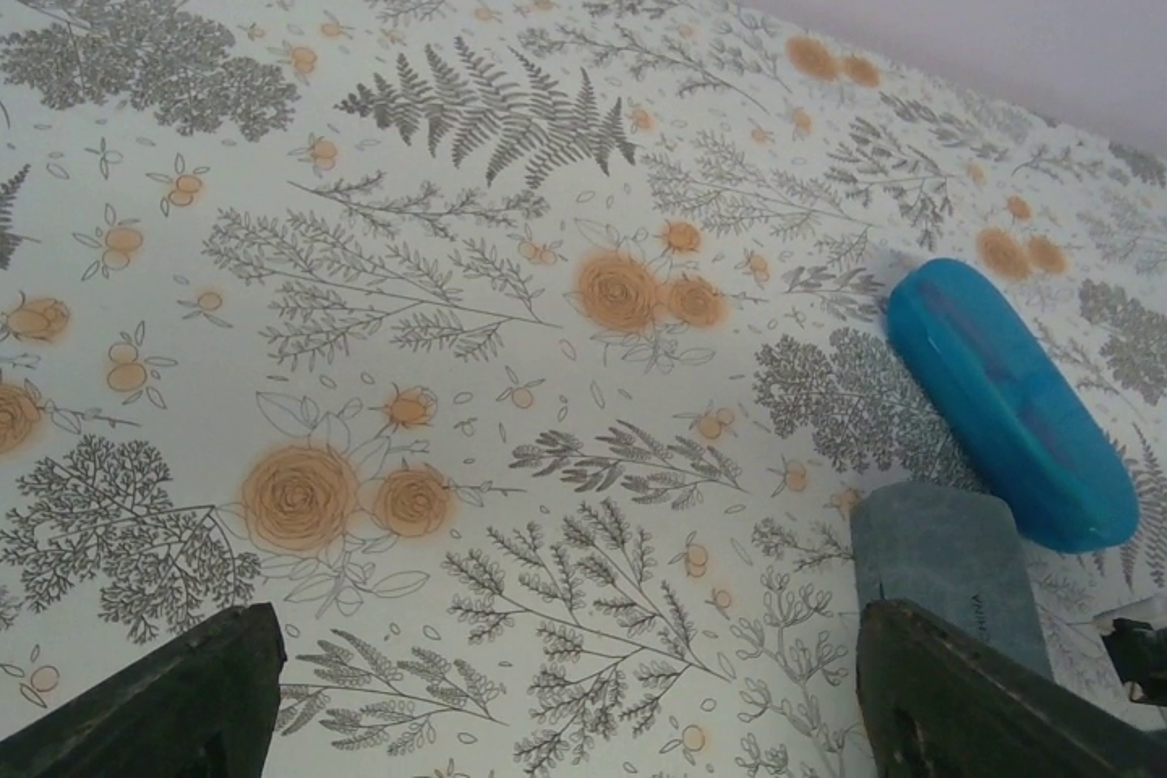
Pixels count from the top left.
how wide the blue case seen at x=1044, y=457 is? A rough figure will do. Reply in plain English.
Something like 0.06 metres.

Next: overall length of the blue case seen at x=1044, y=457. A rough figure will do. Reply in plain English.
My estimate is 0.16 metres.

